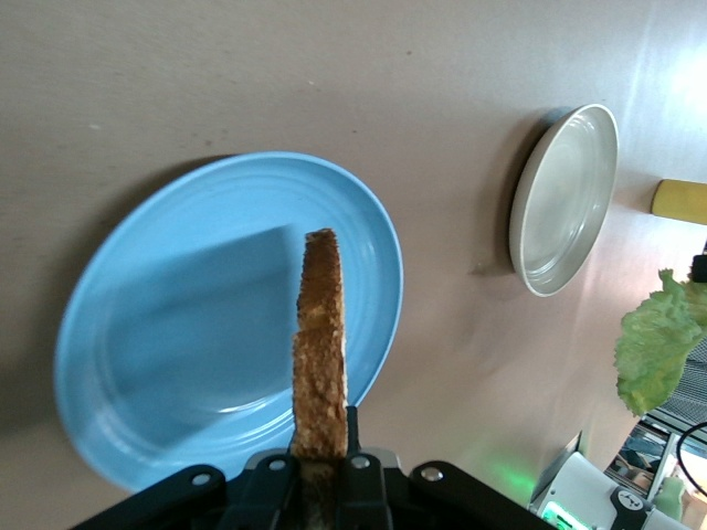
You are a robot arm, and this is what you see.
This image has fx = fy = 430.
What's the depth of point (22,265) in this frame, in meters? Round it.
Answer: ~0.18 meters.
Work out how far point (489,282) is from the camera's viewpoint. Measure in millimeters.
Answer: ~438 millimeters.
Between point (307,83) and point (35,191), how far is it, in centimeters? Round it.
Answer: ~14 centimeters.
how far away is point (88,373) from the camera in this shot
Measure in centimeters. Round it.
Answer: ~19 centimeters.
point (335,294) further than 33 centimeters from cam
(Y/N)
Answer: N.
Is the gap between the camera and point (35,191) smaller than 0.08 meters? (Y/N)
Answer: N.
